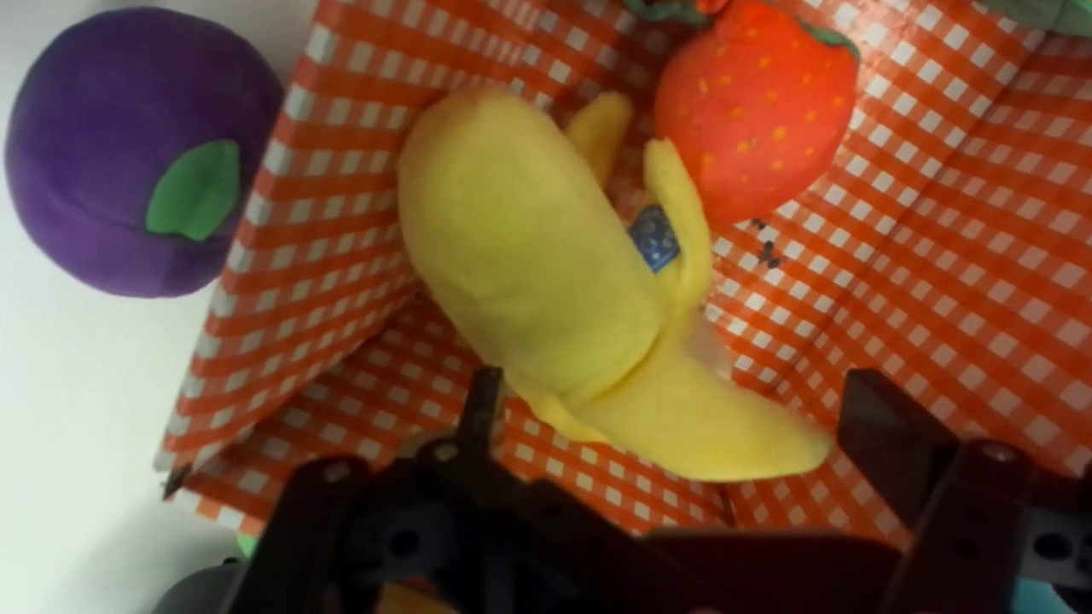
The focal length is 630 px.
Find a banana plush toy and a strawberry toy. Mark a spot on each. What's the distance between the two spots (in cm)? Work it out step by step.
Banana plush toy: pixel (529, 246), depth ≈ 13.8 cm
Strawberry toy: pixel (758, 111), depth ≈ 14.1 cm
Difference across the image ≈ 6.0 cm
Depth difference = 14.1 − 13.8 = 0.3 cm
Total distance = √(difference across the image² + depth difference²) = √(6.0² + 0.3²) = 6.0 cm
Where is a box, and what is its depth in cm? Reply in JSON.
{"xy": [282, 282], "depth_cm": 13.1}
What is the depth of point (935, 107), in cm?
19.0
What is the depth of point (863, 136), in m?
0.19
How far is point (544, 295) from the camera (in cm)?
14.2
